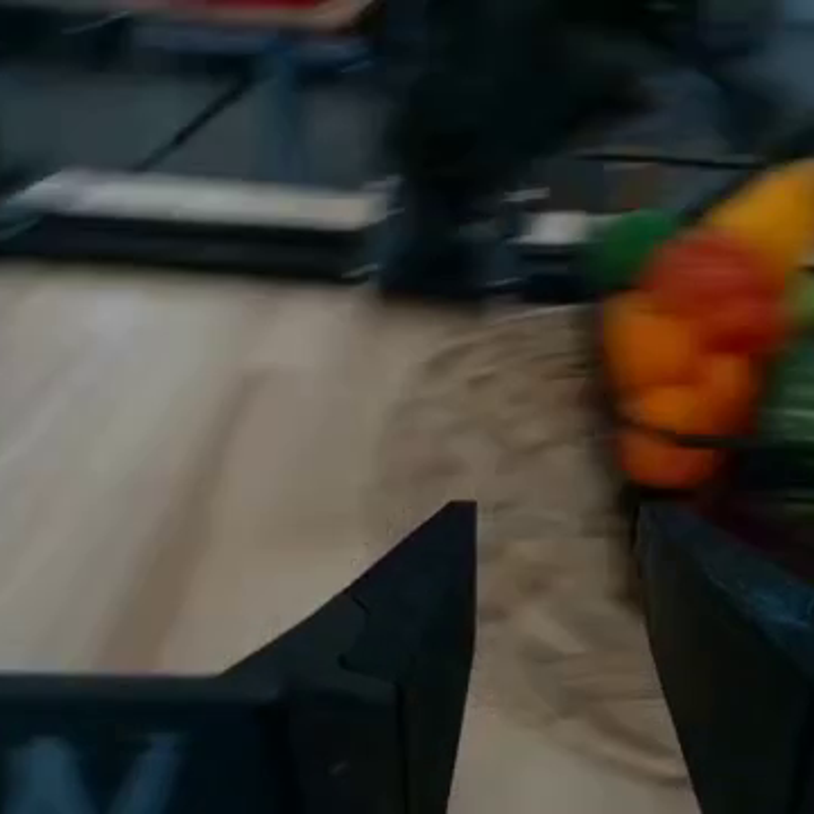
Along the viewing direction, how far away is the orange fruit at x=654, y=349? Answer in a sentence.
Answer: The orange fruit at x=654, y=349 sits 32.3 cm from the camera.
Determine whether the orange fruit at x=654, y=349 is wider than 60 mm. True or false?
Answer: False.
